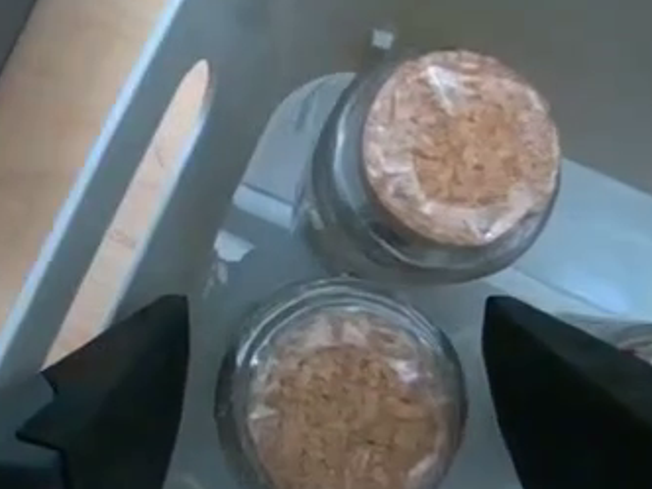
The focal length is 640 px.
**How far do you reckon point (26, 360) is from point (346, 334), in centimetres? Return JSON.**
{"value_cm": 4.4}

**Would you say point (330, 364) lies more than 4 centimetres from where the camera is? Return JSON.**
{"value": true}

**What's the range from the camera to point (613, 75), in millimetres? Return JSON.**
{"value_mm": 121}

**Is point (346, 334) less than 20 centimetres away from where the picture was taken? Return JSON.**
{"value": true}

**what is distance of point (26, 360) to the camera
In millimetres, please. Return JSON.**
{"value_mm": 77}

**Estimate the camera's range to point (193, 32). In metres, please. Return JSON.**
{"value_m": 0.082}

